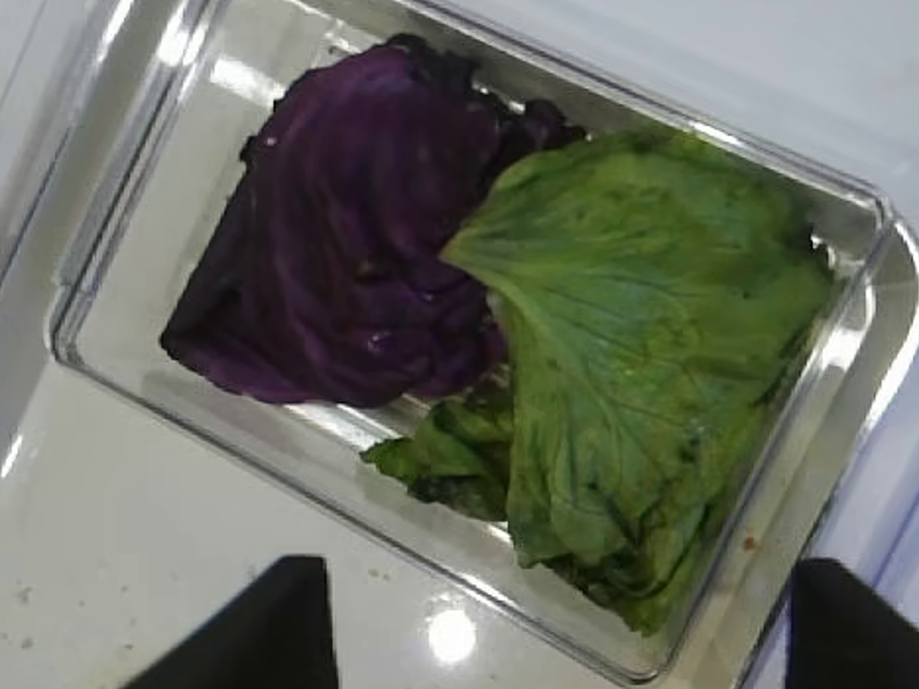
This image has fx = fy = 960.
Lining my fingers up with the cabbage seen at (323, 298) takes a sideways move of 6.6 cm left.
Along where the gripper points, the separation between its tips and the cabbage seen at (323, 298) is 15.9 cm.
